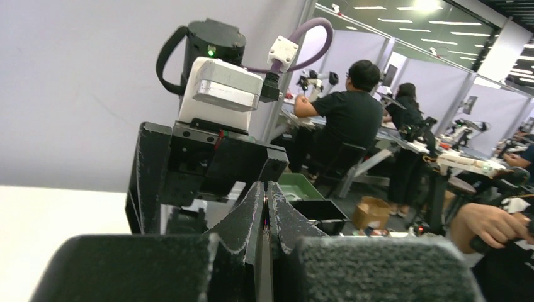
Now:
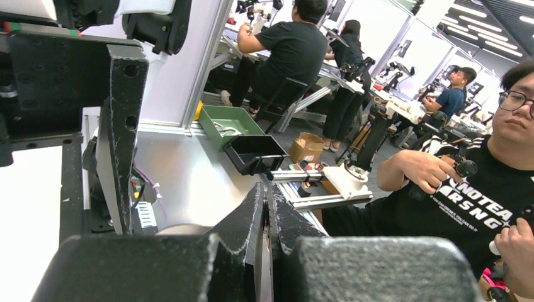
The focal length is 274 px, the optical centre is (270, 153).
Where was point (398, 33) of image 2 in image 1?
[459, 91]
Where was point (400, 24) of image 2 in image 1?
[459, 82]
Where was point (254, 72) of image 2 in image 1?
[311, 140]
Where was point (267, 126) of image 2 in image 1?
[327, 191]
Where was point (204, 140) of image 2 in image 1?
hidden
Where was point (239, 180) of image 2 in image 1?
hidden
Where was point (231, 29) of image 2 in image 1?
[288, 102]
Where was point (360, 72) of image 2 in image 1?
[422, 132]
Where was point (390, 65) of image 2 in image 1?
[455, 123]
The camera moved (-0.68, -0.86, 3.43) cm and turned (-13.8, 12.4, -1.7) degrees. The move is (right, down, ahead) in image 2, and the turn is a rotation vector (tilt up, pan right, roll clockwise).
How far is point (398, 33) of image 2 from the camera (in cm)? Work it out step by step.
Same point in image 1: (459, 91)
Lens distortion: small
Corrected for the turn = (459, 91) rotated by (13.8, -12.4, 1.7) degrees = (395, 33)
Shift in x = 395 − 398 = -3 px, too small to triangulate
Depth ≈ 334.6 cm
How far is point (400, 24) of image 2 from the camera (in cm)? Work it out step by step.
Same point in image 1: (459, 82)
Lens distortion: small
Corrected for the turn = (459, 82) rotated by (13.8, -12.4, 1.7) degrees = (397, 24)
Shift in x = 397 − 400 = -3 px, too small to triangulate
Depth ≈ 329.0 cm
